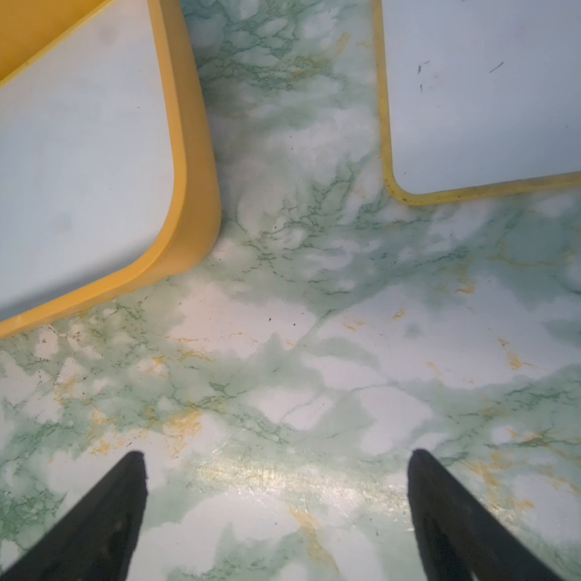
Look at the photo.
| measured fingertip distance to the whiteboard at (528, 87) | 23cm |
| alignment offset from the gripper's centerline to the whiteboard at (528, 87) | right: 14cm, up: 10cm |
